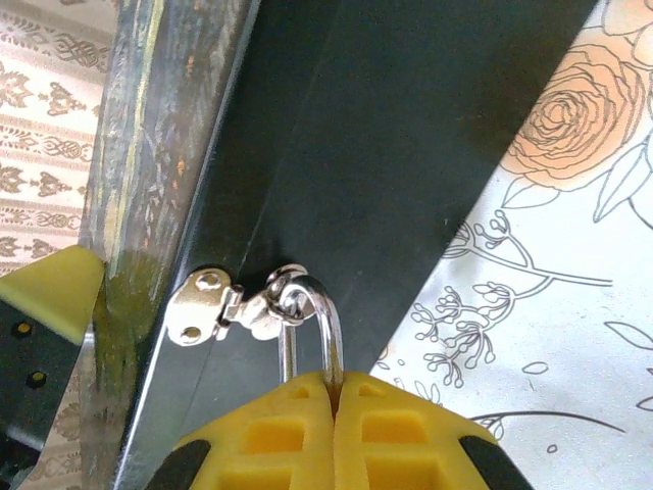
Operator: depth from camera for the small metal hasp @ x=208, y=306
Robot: about 9.1 centimeters
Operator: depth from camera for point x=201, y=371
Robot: about 10.4 centimeters
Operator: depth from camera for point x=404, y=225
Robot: about 11.3 centimeters
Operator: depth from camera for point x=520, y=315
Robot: about 11.0 centimeters
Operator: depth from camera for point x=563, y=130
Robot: about 10.5 centimeters
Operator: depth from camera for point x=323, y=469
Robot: about 5.9 centimeters
